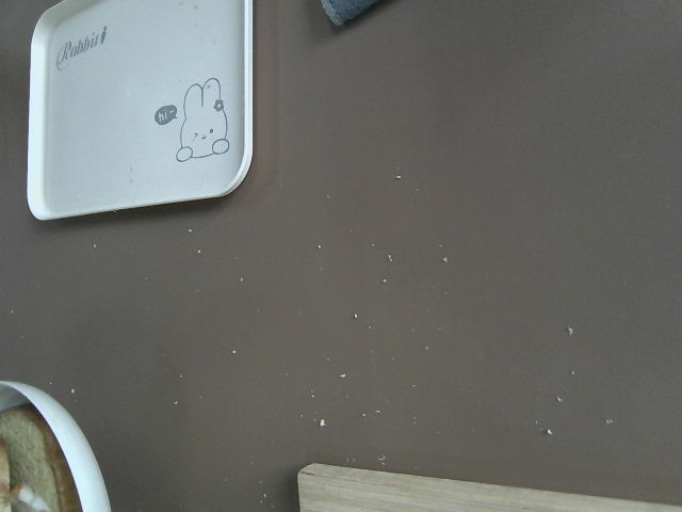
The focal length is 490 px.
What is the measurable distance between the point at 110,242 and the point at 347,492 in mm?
315

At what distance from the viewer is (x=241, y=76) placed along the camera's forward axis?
37.9cm

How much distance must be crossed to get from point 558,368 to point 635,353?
0.119ft

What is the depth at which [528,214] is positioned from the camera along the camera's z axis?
0.266 meters

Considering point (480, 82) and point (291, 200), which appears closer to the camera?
point (480, 82)

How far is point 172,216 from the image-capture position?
0.416 metres

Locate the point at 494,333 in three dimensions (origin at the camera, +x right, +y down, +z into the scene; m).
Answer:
(0.085, 0.044, 0.273)

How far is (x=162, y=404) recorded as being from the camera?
413 mm

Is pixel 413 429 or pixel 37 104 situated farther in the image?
pixel 37 104

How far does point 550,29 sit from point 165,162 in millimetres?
308

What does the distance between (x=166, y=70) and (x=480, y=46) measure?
273 millimetres

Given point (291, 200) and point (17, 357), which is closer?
point (291, 200)

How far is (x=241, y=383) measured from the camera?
36.9 centimetres

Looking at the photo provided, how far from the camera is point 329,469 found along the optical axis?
12.36 inches

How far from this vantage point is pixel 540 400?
25.9 cm

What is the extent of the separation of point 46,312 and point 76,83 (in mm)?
237

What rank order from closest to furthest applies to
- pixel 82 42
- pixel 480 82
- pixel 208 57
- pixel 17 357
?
pixel 480 82 → pixel 208 57 → pixel 82 42 → pixel 17 357

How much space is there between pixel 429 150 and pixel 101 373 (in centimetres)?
36.5

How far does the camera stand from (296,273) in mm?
346

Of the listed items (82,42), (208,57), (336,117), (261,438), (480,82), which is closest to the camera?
(480,82)

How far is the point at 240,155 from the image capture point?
375mm

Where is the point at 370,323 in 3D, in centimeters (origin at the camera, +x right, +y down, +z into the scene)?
(1.8, 4.4, 31.4)

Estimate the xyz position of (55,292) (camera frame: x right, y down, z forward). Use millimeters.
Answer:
(-294, 39, 505)
